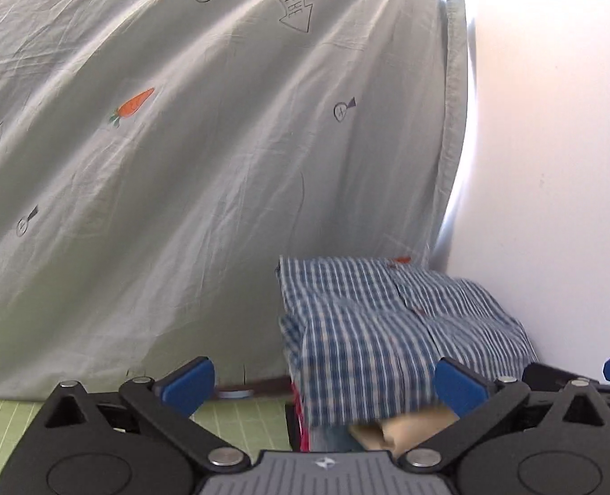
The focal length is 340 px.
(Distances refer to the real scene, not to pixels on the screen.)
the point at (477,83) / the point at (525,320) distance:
45 cm.
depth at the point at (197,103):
41 cm.
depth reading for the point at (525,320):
42 cm.
